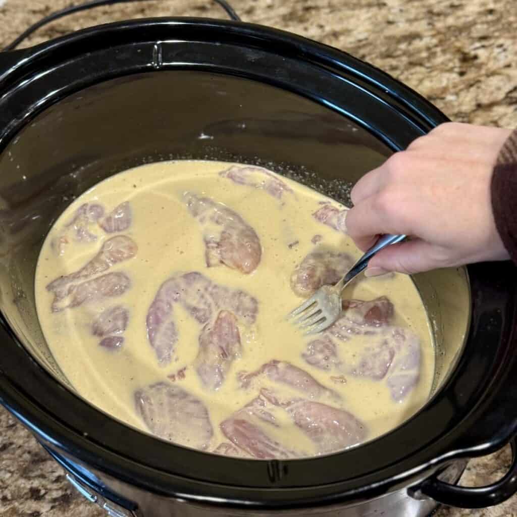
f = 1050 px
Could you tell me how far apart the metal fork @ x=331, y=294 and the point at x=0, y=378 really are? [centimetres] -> 23.7 cm
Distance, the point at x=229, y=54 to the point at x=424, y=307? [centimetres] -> 21.8 cm
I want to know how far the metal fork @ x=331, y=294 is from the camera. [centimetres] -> 69.1 cm
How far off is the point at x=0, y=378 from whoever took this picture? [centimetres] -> 54.6 cm
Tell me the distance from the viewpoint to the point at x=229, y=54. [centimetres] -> 69.8 cm
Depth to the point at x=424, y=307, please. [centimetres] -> 72.7 cm
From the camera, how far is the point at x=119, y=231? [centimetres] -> 75.3 cm
